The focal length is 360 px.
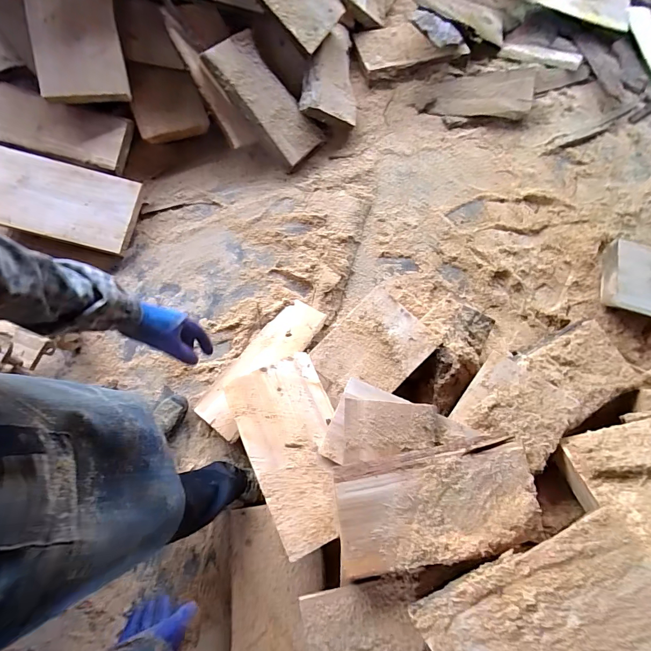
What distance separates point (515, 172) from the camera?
4.745 feet

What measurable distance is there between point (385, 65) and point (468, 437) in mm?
1457

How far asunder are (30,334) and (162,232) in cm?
57.7

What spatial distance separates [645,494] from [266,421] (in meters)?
0.989

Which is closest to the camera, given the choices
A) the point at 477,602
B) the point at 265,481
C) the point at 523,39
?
the point at 477,602

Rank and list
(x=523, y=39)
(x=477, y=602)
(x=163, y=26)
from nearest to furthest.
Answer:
(x=477, y=602), (x=163, y=26), (x=523, y=39)

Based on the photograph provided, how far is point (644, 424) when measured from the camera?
99.0cm

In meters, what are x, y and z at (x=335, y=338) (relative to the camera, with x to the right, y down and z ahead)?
(0.035, 0.042, 1.184)

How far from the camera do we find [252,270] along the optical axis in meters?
1.368

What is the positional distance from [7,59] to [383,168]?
146.6 cm

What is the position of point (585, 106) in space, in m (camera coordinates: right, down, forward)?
(1.040, -0.879, 1.438)

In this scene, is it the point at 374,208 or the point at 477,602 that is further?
the point at 374,208

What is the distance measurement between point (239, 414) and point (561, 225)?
1.361 meters

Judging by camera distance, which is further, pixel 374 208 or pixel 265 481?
pixel 374 208

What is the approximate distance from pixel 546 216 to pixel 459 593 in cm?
130.1

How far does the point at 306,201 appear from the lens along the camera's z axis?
1.428 m

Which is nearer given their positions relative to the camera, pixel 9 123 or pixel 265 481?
pixel 265 481

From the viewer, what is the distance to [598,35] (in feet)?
4.665

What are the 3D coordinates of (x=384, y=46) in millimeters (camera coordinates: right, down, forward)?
(237, -1124, 1450)

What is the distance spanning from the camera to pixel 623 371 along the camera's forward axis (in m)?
1.162

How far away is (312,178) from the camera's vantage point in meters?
1.443

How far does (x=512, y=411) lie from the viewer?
100.6cm

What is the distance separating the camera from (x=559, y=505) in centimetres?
100.7
